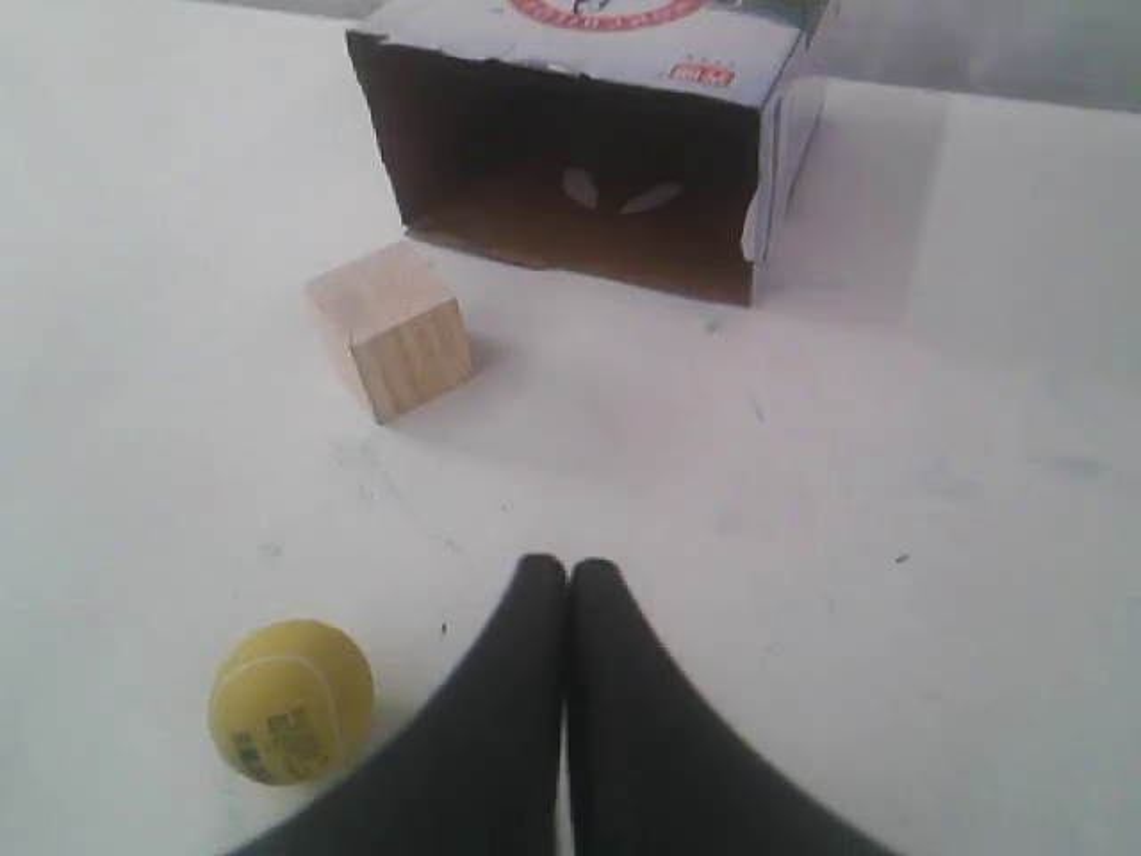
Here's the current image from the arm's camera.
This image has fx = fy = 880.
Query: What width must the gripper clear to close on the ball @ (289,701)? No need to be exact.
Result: Something like 6 cm.
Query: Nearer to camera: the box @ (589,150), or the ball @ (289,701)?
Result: The ball is in front.
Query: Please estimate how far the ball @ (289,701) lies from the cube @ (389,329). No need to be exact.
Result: Roughly 18 cm in a straight line.
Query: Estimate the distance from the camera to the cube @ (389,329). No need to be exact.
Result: Looks like 43 cm.
